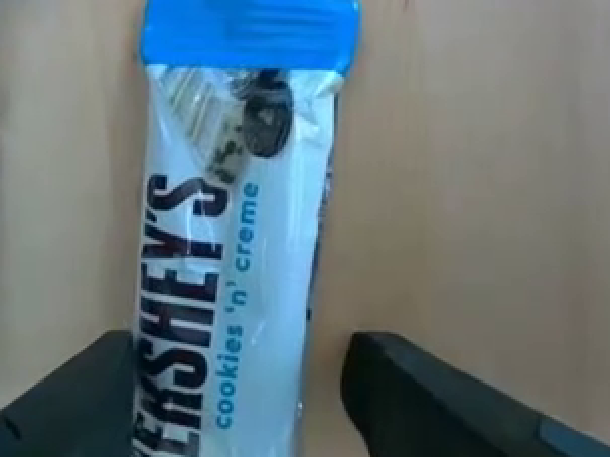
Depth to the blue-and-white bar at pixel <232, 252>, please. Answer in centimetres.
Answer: about 10 centimetres
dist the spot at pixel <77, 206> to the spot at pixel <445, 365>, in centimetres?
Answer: about 6 centimetres
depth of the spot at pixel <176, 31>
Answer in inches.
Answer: about 4 inches
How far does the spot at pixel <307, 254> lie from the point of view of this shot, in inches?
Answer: about 4 inches
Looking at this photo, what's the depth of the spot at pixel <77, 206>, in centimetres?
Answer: about 11 centimetres
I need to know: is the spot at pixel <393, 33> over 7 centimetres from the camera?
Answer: yes
